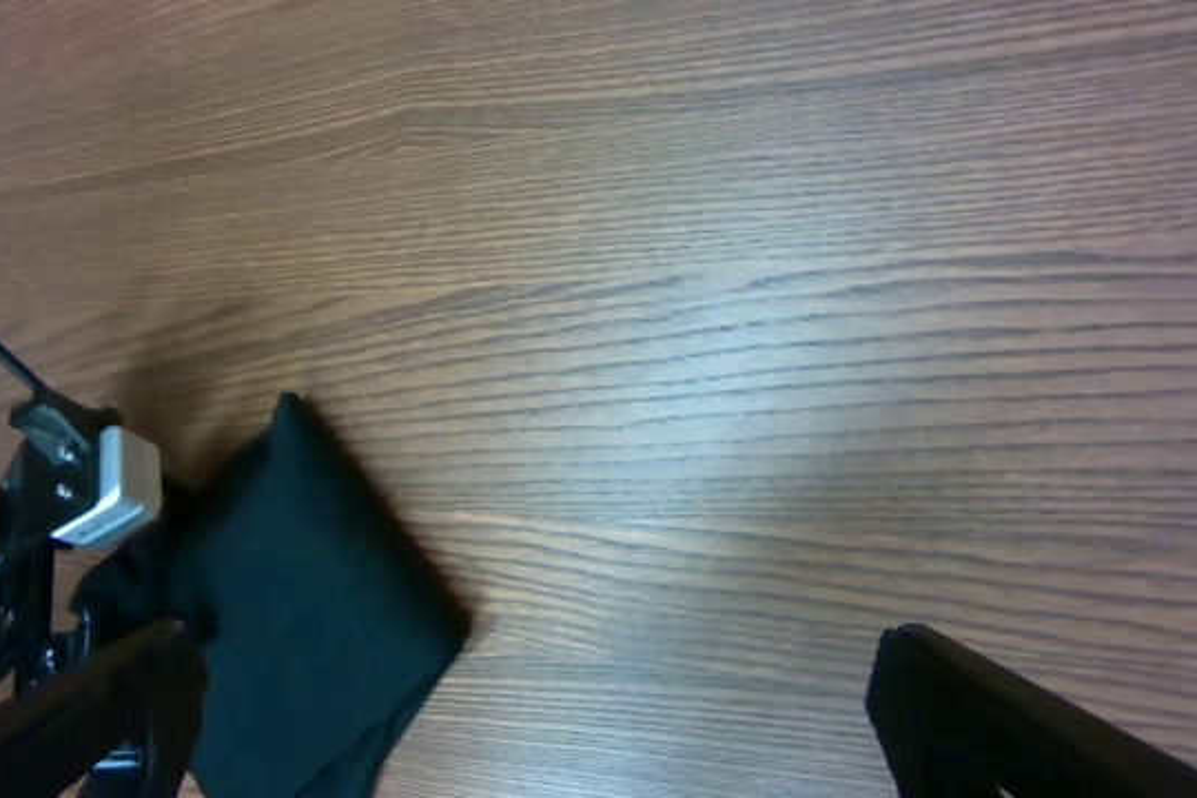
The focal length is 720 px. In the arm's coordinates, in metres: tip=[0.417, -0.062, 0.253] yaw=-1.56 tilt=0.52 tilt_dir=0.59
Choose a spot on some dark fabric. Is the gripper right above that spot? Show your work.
Dark fabric: pixel (293, 575)
Going straight down, the gripper lands at: (706, 471)
Offset right in the image ≈ -0.216 m
Offset up in the image ≈ -0.062 m
Image right, in the arm's axes = (cos(yaw), sin(yaw)) = (cos(-1.56), sin(-1.56)) = (0.011, -1.000)
Image up, in the arm's axes = (-sin(yaw), cos(yaw)) = (1.000, 0.011)
Move = offset right * image right + offset up * image up = -0.216 * (0.011, -1.000) + (-0.062) * (1.000, 0.011) = (-0.064, 0.215) m
Goal = tip + move = (0.417, -0.062) + (-0.064, 0.215) = (0.353, 0.153) m
Length of the move = sqrt((-0.064)^2 + 0.215^2) = 0.224 m
Lined up (within 0.02 m)? 0.224 >= 0.02, so no
